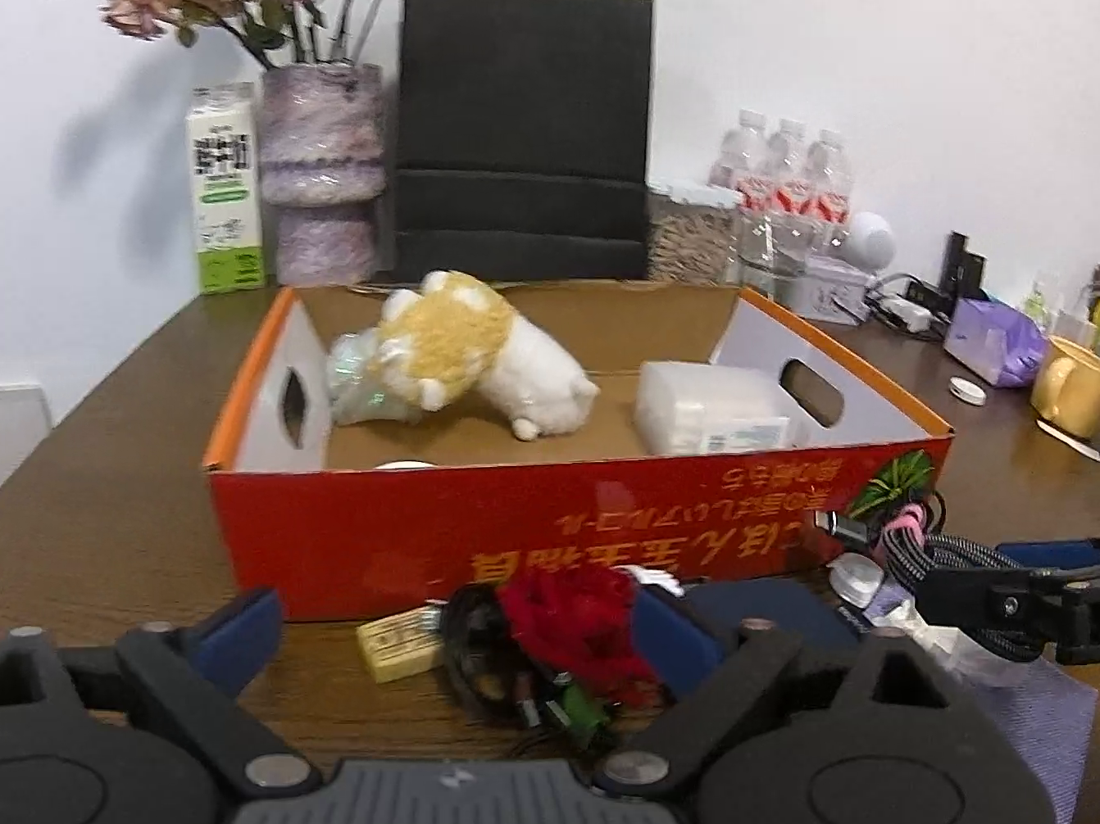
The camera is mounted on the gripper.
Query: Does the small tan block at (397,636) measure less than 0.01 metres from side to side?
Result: No.
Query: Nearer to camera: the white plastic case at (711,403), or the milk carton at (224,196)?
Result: The white plastic case.
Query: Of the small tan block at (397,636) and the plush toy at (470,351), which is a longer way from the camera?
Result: The plush toy.
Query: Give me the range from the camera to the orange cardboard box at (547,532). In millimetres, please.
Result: 214 millimetres.
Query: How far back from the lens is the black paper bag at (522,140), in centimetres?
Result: 55.6 centimetres.
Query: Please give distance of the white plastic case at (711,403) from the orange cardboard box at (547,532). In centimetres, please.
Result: 16.0 centimetres.
